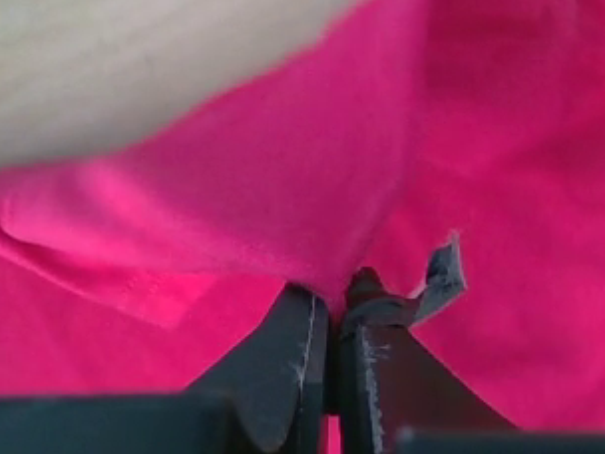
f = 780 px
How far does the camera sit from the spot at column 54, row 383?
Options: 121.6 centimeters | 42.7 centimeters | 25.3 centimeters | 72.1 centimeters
42.7 centimeters
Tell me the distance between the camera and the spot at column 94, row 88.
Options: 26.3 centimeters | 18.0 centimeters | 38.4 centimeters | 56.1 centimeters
38.4 centimeters
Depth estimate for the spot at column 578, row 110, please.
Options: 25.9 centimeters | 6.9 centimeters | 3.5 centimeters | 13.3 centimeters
25.9 centimeters
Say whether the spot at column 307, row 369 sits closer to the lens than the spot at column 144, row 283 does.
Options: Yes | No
Yes
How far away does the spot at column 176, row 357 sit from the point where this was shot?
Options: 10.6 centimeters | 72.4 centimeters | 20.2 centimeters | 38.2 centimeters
38.2 centimeters
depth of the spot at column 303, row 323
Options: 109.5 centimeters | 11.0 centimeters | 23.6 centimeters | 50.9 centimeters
11.0 centimeters
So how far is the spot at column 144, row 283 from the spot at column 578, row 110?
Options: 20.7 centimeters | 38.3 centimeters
20.7 centimeters
